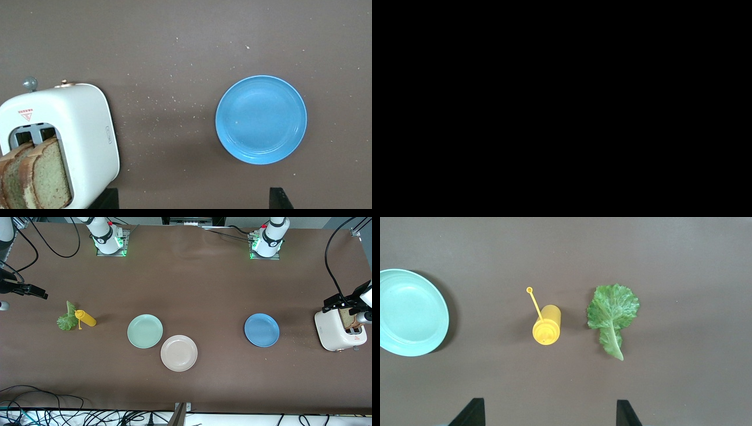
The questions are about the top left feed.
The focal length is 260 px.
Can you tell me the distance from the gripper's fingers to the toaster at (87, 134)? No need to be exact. 14 inches
